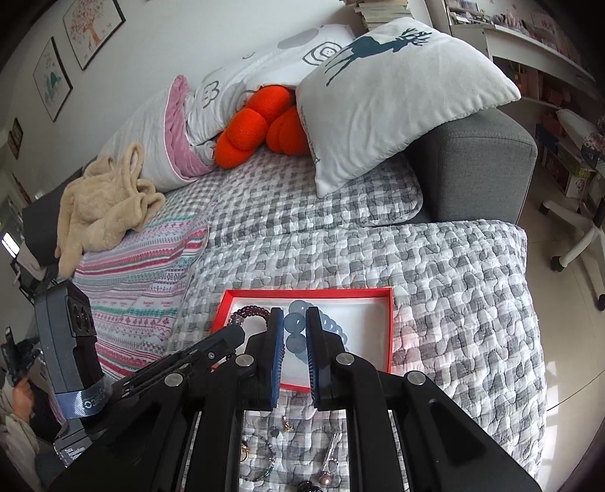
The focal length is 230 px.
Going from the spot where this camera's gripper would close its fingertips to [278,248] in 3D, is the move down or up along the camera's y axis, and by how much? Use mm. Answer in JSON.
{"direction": "up", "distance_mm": 48}

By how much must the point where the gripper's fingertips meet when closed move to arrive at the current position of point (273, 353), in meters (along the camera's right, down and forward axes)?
(-0.010, 0.001, -0.045)

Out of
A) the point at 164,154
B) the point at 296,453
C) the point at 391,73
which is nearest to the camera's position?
the point at 296,453

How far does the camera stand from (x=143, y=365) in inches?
13.70

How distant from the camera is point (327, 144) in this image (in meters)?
0.356

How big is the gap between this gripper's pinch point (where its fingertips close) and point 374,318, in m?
0.100

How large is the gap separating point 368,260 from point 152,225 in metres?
0.706

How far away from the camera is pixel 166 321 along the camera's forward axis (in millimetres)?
383

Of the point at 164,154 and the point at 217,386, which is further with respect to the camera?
the point at 164,154

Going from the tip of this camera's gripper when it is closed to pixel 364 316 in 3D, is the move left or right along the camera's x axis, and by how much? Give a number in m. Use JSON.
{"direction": "right", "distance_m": 0.062}

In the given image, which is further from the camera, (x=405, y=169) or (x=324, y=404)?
(x=405, y=169)

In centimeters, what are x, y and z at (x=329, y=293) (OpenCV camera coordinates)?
(3.2, 3.6, 21.8)

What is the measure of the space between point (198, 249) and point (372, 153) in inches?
15.60

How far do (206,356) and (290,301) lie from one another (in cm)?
11.2

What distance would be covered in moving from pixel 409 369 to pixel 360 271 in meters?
0.136

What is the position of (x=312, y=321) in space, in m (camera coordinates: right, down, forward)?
(0.008, 0.031, 0.106)

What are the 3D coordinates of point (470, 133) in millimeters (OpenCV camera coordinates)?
(230, -161, 208)

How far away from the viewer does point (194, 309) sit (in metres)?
0.341

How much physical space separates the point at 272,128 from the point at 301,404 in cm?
65.3

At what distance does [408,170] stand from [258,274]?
1.146ft

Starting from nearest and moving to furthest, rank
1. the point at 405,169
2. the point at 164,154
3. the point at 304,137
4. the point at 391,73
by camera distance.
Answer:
1. the point at 391,73
2. the point at 405,169
3. the point at 304,137
4. the point at 164,154

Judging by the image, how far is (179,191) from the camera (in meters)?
0.817

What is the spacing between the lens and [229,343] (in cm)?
16.5

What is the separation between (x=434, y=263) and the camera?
0.252 m

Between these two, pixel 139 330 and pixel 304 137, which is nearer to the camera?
pixel 139 330

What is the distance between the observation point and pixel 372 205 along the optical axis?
37.3 cm

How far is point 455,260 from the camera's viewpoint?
24.2 centimetres
